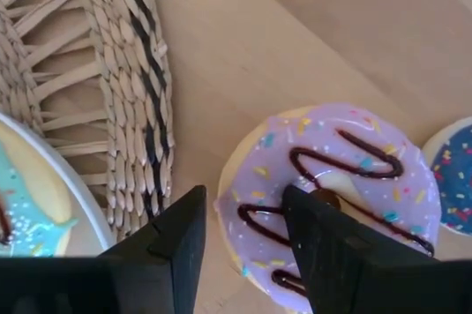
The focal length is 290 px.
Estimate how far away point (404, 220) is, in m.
0.109
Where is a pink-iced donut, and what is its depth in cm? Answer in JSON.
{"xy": [324, 147], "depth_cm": 10.7}
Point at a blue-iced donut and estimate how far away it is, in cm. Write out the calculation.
Location: (467, 146)
Edges: (464, 119), (464, 234)
Size in pixels = 234 - 119 = 115 px
Actual size ≈ 4.9 cm
Depth = focal length * actual size / size in pixels = 290 * 4.9 / 115 = 12.4 cm
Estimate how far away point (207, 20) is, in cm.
12.4
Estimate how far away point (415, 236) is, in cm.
10.9
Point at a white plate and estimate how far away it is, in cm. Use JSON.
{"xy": [93, 240], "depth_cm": 11.1}
